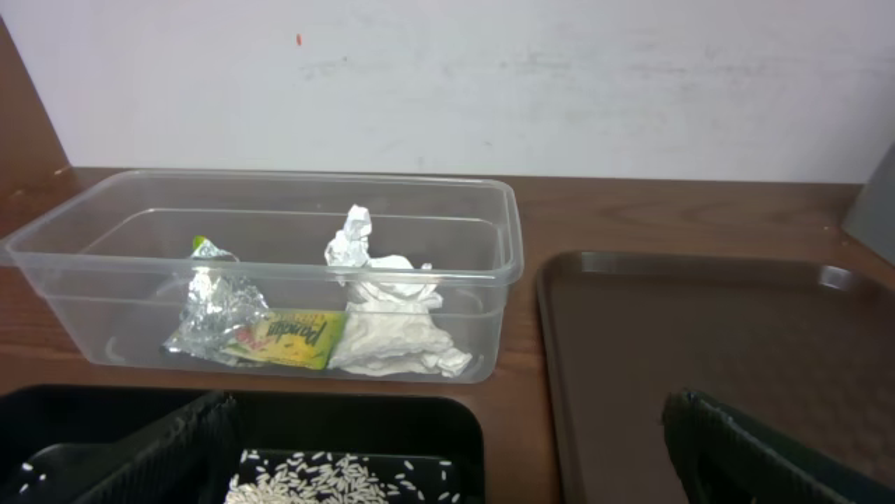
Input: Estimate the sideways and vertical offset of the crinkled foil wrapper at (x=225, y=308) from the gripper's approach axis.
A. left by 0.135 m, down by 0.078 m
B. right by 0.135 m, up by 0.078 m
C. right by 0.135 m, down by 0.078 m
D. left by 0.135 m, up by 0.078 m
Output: A
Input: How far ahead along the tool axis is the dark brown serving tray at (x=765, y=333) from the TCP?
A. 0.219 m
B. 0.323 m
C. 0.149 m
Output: A
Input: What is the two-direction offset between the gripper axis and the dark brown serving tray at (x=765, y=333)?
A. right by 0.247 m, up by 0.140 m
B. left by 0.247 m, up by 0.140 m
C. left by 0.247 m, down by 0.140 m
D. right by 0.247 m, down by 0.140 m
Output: D
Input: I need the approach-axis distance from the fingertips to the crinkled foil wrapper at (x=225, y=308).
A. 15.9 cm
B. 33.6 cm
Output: A
